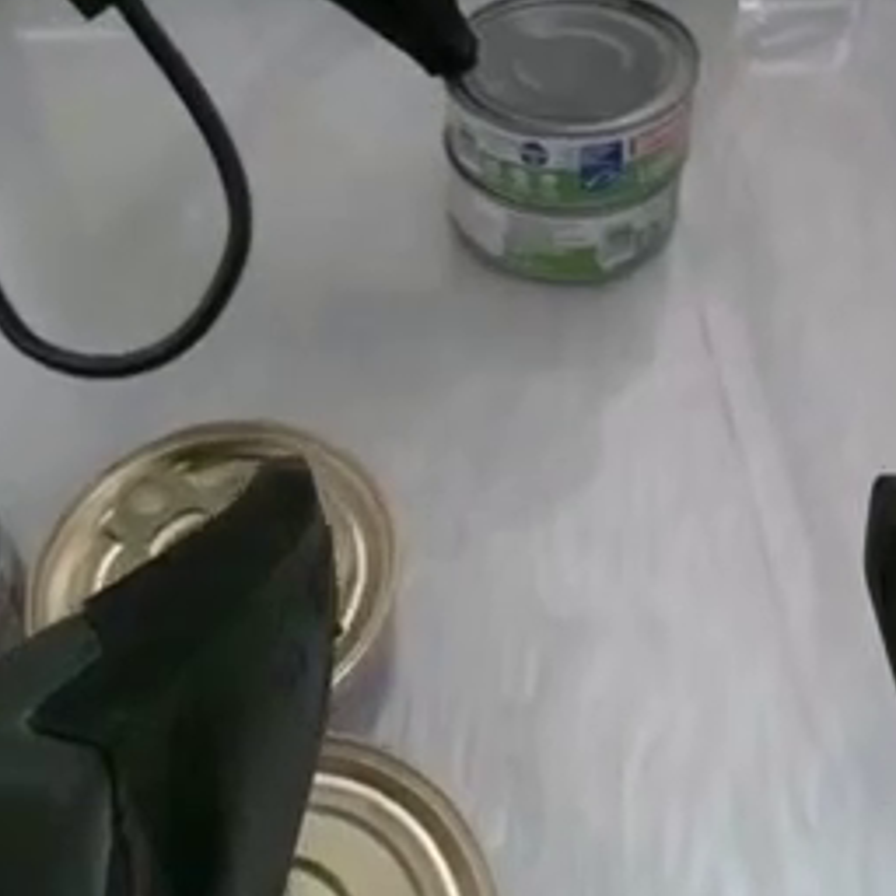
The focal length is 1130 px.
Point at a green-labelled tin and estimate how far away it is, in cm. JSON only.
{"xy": [575, 99], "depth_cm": 38.1}
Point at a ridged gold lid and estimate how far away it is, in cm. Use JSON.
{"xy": [162, 491], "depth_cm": 28.2}
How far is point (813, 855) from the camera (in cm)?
26.5
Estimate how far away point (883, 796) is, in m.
0.275
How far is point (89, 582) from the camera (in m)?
0.266
